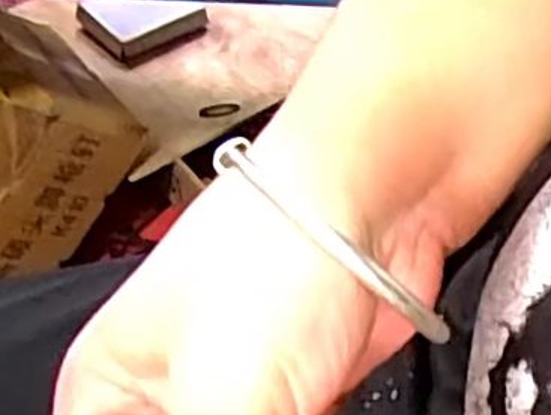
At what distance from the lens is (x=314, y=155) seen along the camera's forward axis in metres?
0.194

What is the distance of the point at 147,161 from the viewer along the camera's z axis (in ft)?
3.264

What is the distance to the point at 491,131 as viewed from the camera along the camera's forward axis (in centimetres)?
20.9

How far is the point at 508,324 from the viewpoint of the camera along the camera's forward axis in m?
0.192

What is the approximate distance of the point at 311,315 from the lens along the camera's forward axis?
0.592 ft

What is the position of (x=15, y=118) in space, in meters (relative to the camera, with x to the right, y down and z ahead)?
(-0.233, -0.084, 0.854)

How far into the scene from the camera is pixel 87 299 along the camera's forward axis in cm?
42.4

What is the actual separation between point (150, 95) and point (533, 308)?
93.6cm

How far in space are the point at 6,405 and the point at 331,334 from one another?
270 mm

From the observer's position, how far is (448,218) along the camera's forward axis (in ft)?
0.701

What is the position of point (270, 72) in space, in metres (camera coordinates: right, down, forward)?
(-0.005, -0.168, 1.120)

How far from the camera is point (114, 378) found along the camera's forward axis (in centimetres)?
20.5

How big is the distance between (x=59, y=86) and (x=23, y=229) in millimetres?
146

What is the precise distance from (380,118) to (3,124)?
70.8 centimetres

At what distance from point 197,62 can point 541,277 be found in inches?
39.17

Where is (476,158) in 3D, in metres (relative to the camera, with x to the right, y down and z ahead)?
(0.048, -0.011, 0.211)

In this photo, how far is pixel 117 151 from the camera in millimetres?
959
